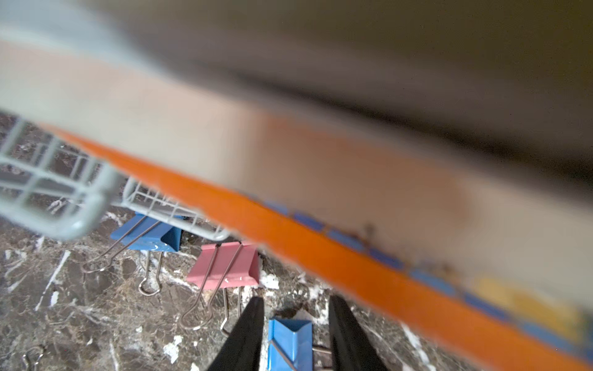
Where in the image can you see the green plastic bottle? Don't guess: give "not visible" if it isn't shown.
not visible
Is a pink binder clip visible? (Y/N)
Y
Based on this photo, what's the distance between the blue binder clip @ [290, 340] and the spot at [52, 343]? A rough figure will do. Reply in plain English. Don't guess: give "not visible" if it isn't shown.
Approximately 226 mm.
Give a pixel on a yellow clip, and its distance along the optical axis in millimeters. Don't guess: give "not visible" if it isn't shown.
not visible
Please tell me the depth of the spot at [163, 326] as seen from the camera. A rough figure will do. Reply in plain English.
That's 179 mm.
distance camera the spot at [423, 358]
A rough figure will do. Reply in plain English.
145 mm or so.
